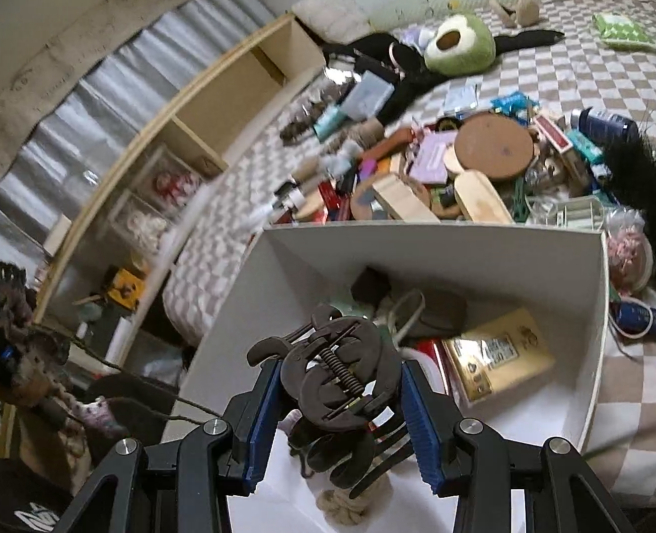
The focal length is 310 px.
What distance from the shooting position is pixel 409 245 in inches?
8.65

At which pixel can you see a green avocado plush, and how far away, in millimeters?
(461,48), 469 millimeters

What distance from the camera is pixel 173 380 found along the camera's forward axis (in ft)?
2.558

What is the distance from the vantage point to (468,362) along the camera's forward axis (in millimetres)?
194

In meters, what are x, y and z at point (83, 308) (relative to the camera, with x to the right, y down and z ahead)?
(-0.679, 0.101, 0.659)

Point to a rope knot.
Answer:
(345, 506)

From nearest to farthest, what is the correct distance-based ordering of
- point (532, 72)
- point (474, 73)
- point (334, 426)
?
point (334, 426) → point (532, 72) → point (474, 73)

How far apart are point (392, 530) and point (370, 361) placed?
192 mm

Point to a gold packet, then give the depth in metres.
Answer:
(496, 355), 0.187 metres

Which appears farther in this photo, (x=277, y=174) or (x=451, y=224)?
(x=277, y=174)

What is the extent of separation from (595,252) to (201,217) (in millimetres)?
862

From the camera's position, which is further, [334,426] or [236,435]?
[334,426]

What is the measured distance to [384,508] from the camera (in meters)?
0.196

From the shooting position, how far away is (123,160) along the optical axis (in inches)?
25.10

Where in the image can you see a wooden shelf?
(219, 108)

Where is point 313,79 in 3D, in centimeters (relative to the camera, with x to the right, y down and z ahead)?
(-6.2, -72.2, 104.3)

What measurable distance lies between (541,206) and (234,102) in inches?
46.46

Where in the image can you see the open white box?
(441, 244)

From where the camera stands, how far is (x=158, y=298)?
0.787 metres

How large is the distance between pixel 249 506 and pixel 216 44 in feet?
4.960

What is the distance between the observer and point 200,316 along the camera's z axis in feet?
1.750

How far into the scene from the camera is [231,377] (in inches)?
11.98
